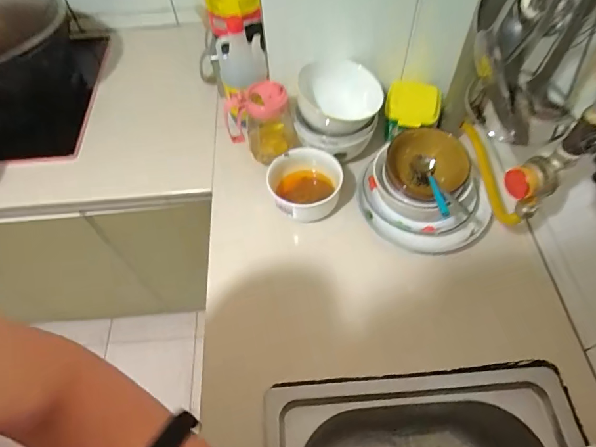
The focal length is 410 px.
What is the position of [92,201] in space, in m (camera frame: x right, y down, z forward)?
(-0.389, -0.042, 0.771)

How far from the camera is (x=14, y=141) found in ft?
3.128

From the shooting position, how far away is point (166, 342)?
53.57 inches

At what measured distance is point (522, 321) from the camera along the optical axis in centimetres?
67.6

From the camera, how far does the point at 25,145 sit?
972 mm

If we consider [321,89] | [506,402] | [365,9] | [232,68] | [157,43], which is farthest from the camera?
[157,43]

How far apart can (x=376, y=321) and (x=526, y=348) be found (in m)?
0.249

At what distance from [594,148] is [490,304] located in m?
0.342

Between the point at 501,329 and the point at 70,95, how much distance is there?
39.48 inches

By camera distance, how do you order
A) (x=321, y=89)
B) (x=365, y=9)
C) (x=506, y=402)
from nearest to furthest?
(x=506, y=402) → (x=321, y=89) → (x=365, y=9)

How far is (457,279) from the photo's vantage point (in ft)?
2.221

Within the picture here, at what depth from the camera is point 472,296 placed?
2.238ft

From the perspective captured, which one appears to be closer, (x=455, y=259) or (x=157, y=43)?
(x=455, y=259)

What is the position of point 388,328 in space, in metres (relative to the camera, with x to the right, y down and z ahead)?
(0.153, 0.177, 0.688)

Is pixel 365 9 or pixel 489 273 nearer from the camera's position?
pixel 489 273

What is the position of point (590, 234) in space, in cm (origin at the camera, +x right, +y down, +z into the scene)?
(46.0, 1.7, 64.1)

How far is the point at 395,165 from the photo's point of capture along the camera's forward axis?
653 millimetres

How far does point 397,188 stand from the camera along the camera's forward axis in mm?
666

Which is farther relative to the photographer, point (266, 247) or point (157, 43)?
point (157, 43)

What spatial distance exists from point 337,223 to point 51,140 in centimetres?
74.3

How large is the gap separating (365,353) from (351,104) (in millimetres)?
438

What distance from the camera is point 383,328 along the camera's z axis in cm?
68.6

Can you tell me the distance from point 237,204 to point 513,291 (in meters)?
0.550
